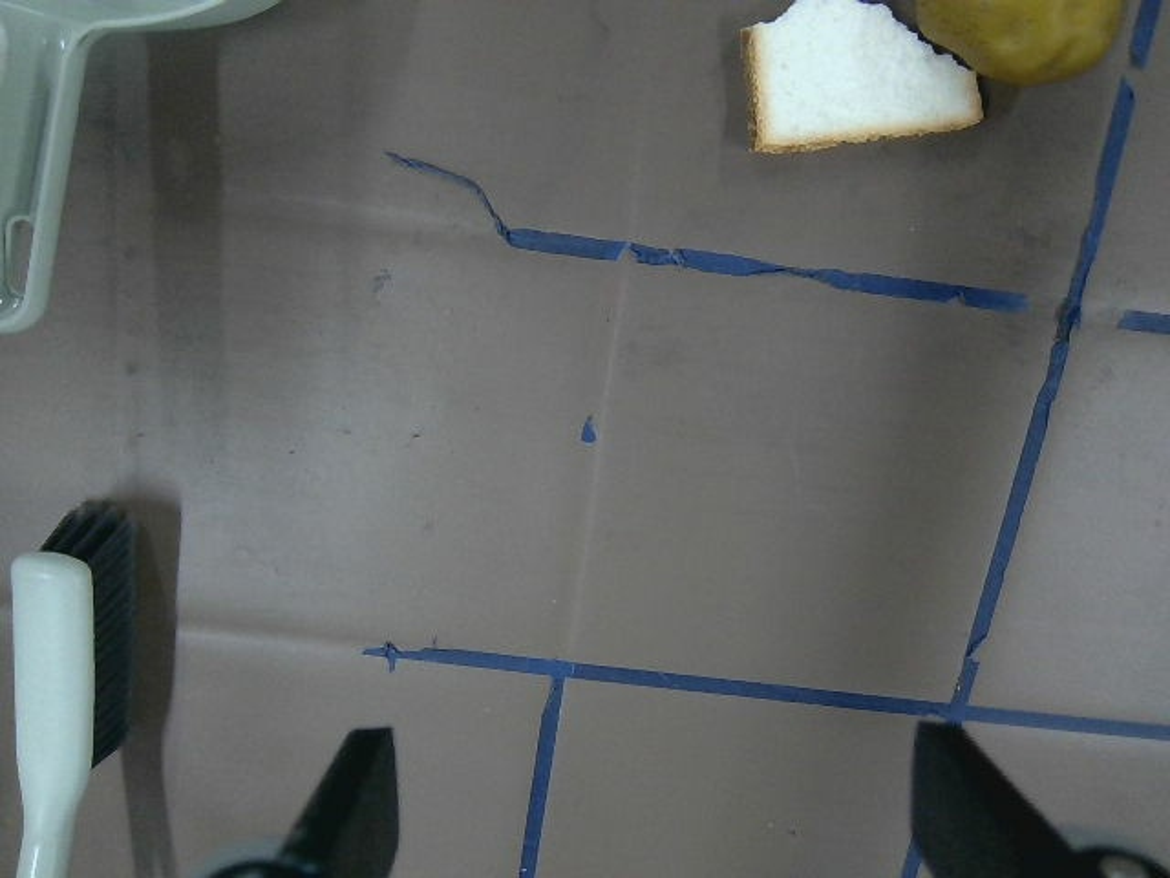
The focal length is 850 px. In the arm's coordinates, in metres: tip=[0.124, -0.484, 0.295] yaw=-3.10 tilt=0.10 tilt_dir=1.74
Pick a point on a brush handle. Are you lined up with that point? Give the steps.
Brush handle: pixel (50, 584)
Spot straight below the gripper: (604, 431)
Error right in the image: about -0.272 m
Error up in the image: about -0.057 m
Image right, in the arm's axes = (cos(yaw), sin(yaw)) = (cos(-3.10), sin(-3.10)) = (-0.999, -0.042)
Image up, in the arm's axes = (-sin(yaw), cos(yaw)) = (0.042, -0.999)
Move = error right * image right + error up * image up = -0.272 * (-0.999, -0.042) + (-0.057) * (0.042, -0.999) = (0.269, 0.068) m
Target = tip + move = (0.124, -0.484) + (0.269, 0.068) = (0.393, -0.416) m
Distance to move = sqrt(0.269^2 + 0.068^2) = 0.277 m
Lined up (within 0.02 m)? 0.277 >= 0.02, so no
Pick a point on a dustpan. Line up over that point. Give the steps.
Dustpan: pixel (46, 35)
Spot straight below the gripper: (604, 431)
Error right in the image: about -0.229 m
Error up in the image: about 0.189 m
Image right, in the arm's axes = (cos(yaw), sin(yaw)) = (cos(-3.10), sin(-3.10)) = (-0.999, -0.042)
Image up, in the arm's axes = (-sin(yaw), cos(yaw)) = (0.042, -0.999)
Move = error right * image right + error up * image up = -0.229 * (-0.999, -0.042) + 0.189 * (0.042, -0.999) = (0.237, -0.179) m
Target = tip + move = (0.124, -0.484) + (0.237, -0.179) = (0.361, -0.663) m
Distance to move = sqrt(0.237^2 + (-0.179)^2) = 0.297 m
Lined up to begin with (within 0.02 m)? 0.297 >= 0.02, so no
